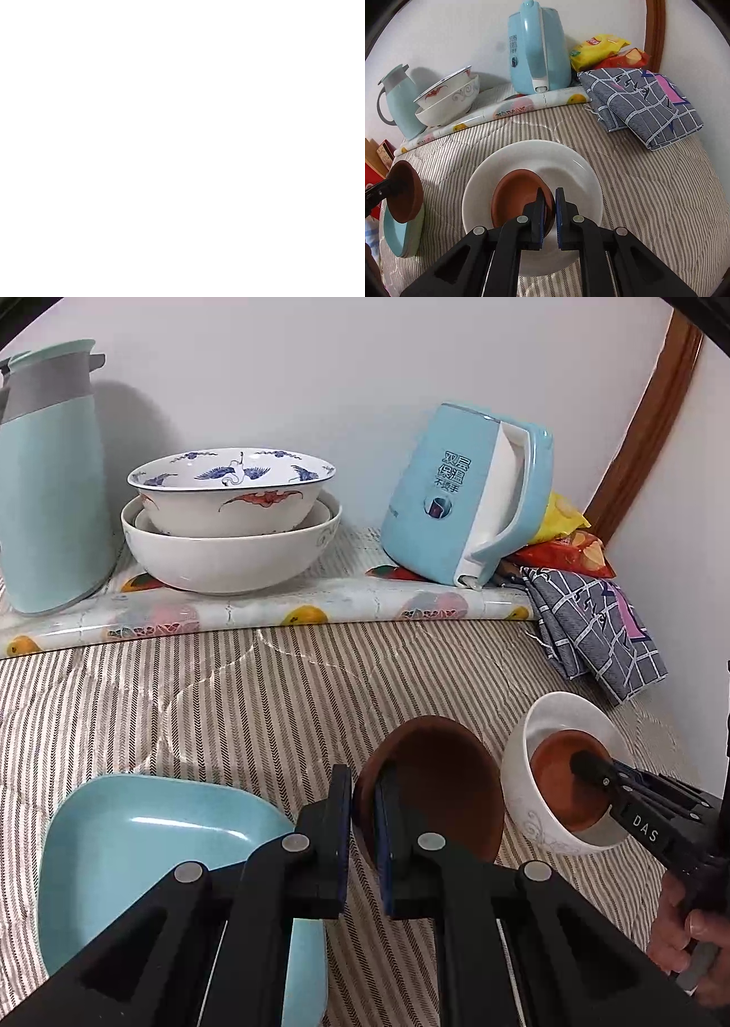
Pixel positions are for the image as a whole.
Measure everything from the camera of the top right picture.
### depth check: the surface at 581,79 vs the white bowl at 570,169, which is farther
The surface at 581,79

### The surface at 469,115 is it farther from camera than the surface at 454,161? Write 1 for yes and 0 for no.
1

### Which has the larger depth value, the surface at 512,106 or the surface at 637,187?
The surface at 512,106

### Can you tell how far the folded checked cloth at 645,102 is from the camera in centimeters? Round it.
20 cm

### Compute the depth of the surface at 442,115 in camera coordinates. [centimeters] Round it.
22 cm

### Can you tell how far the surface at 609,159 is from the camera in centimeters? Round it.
19 cm

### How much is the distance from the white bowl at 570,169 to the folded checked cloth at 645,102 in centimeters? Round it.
20 cm

